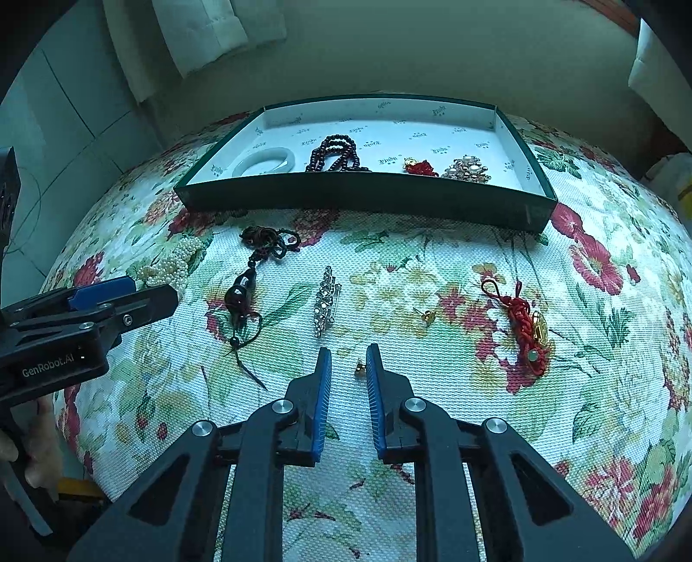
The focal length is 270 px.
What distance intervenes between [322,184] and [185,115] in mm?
727

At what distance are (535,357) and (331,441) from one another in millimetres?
110

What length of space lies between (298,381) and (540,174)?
0.222 metres

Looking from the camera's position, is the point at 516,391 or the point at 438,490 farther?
the point at 516,391

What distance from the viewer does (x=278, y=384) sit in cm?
13.0

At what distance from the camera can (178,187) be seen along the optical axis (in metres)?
0.201

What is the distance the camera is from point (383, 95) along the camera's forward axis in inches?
10.81

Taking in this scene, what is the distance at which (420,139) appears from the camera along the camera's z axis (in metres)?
0.253

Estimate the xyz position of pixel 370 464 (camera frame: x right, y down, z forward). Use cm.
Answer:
(1.0, 8.1, 10.3)

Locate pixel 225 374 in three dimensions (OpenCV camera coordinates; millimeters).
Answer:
(-72, 49, 136)

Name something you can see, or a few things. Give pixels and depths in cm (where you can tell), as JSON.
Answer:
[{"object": "bangle", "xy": [264, 161]}, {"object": "floral counter", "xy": [450, 375], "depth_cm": 12.2}, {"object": "small gold earring", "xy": [360, 370]}]

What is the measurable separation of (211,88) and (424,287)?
28.40 inches

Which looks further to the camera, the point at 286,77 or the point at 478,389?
the point at 286,77

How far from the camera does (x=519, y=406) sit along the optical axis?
0.346ft

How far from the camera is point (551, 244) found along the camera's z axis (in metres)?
0.157

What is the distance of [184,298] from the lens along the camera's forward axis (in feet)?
0.563

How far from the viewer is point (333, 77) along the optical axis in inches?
16.99
